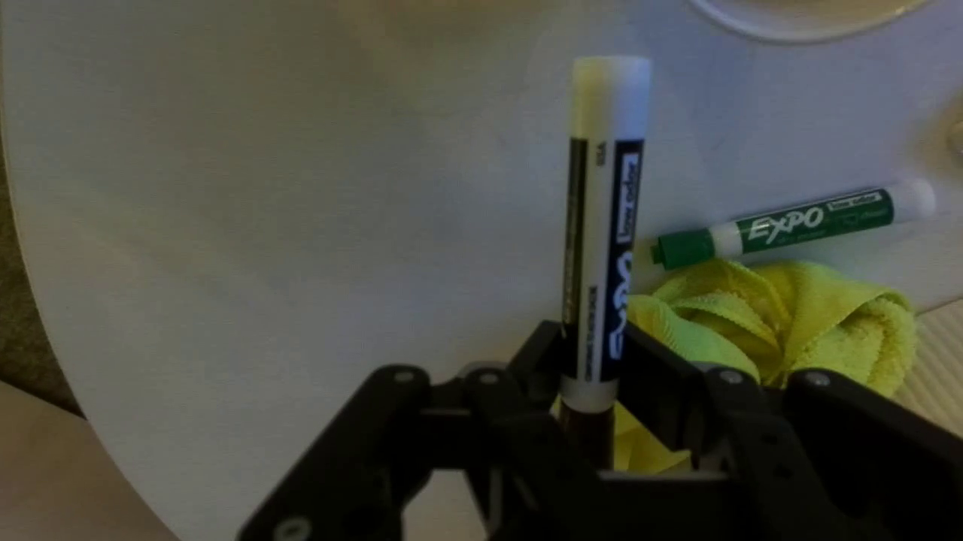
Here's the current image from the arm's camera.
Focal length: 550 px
Checking the black Expo marker at 610,77 against the green-and-white plastic marker at 870,209, the farther from the camera turns out to be the green-and-white plastic marker.
Seen from the camera, the bright yellow-green cloth towel at 773,320 lies at a depth of 10 in.
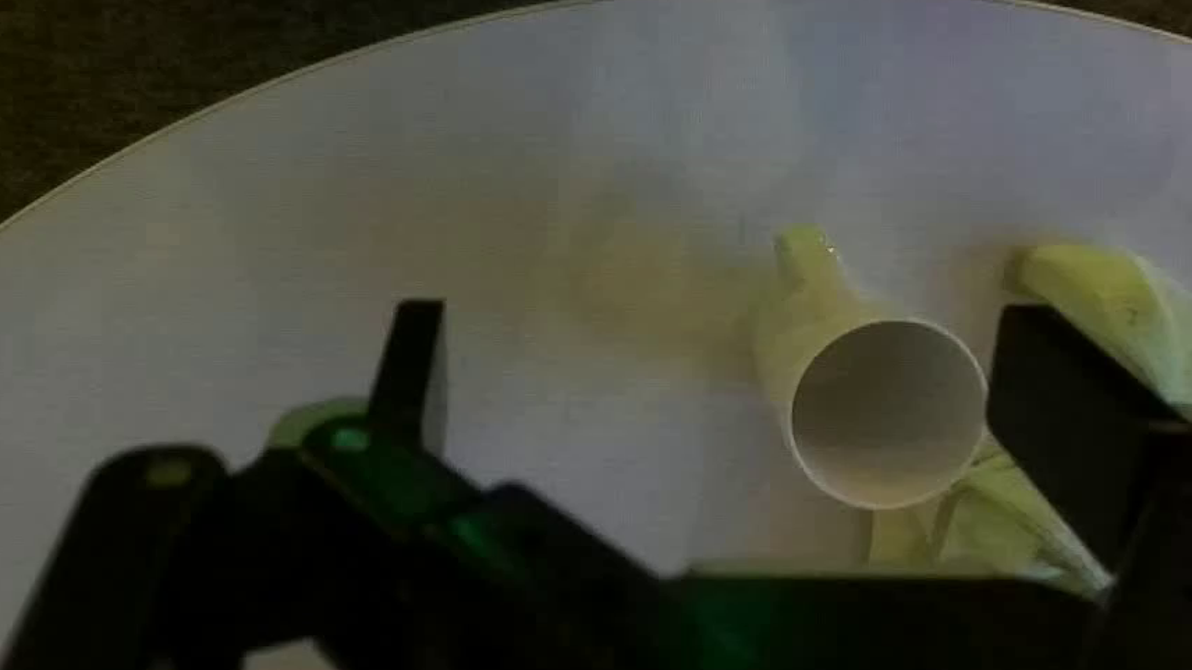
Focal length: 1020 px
Seen from the camera, the cup at 875,386 lies at a depth of 19 in.
